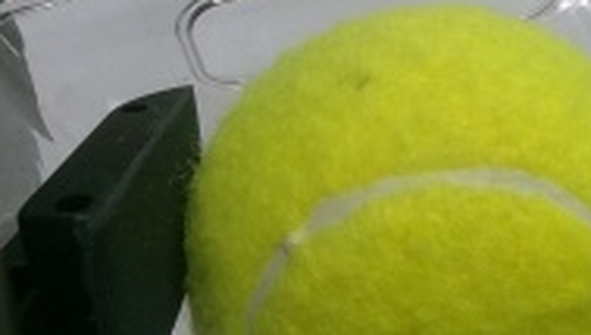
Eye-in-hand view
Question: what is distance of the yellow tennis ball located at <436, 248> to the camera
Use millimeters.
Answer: 75 mm from the camera.

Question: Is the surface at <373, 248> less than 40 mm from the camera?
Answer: Nope.

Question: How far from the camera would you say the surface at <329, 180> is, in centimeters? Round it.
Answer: About 8 cm.

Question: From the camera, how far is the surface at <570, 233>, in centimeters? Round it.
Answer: It's about 7 cm away.

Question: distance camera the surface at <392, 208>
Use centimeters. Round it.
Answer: The surface at <392, 208> sits about 8 cm away.

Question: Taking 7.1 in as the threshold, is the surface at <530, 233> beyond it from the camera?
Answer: Nope.

